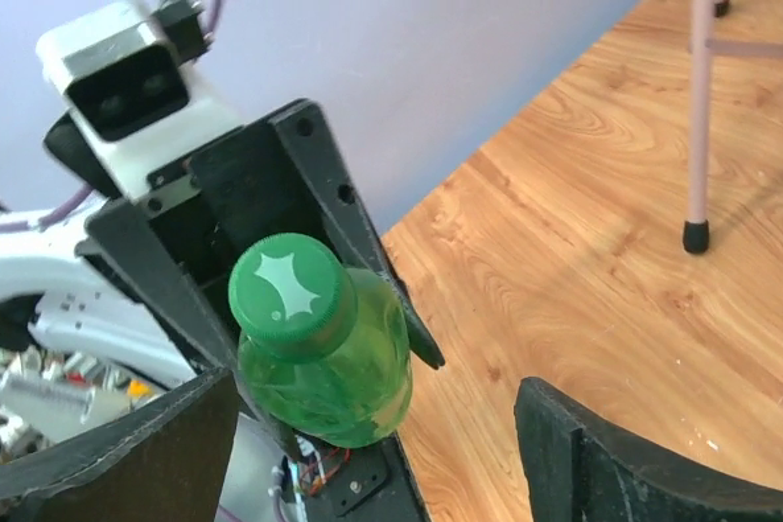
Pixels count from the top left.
**So in this frame, is the gripper off to the left or the right of the green bottle?**
right

**Would the green cap at (x=288, y=280) be described as being to the right of the gripper?**
No.

**If we drive the gripper forward 1 inch, do the fingertips go past the point where they'd be even with the green cap at (x=288, y=280)?**
Yes.

